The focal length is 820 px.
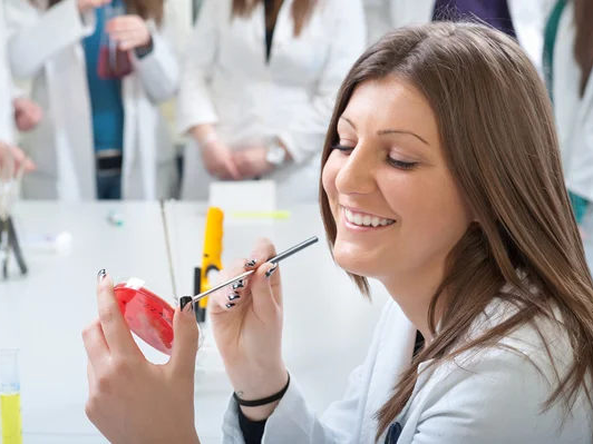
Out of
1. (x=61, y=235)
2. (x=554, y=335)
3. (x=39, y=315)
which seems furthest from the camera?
(x=61, y=235)

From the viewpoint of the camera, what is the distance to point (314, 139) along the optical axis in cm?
279

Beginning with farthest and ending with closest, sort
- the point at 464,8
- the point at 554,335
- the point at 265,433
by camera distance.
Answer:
the point at 464,8
the point at 265,433
the point at 554,335

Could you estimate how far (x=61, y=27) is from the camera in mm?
2980

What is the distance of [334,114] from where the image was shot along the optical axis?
104 centimetres

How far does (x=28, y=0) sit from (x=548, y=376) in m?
2.80

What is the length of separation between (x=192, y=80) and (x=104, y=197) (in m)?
0.76

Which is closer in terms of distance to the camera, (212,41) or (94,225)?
(94,225)

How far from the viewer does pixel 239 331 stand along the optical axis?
3.61ft

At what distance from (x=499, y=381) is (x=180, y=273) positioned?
1105mm

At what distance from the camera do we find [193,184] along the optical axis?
122 inches

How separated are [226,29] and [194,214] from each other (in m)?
0.81

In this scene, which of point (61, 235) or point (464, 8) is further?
point (464, 8)

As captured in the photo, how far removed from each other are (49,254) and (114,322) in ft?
4.04

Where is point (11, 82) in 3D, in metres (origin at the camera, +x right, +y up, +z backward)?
(-1.04, 0.51, -2.98)

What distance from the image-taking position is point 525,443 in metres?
0.81

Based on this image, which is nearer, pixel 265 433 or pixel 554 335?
pixel 554 335

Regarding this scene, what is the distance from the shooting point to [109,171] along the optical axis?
3.33 m

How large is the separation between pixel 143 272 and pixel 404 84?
1054mm

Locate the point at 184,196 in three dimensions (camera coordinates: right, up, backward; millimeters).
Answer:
(-432, 99, -3160)

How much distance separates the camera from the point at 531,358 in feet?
2.70

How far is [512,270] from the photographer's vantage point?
91 centimetres

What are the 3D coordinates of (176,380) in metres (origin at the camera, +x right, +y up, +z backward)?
(-0.13, -0.17, -0.86)
